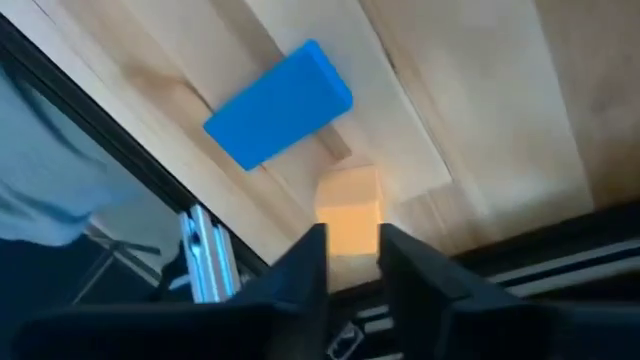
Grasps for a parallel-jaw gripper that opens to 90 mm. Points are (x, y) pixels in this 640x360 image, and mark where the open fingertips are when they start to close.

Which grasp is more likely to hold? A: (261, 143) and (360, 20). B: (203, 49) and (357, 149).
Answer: B

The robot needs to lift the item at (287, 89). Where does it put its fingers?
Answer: [[236, 58], [314, 150]]

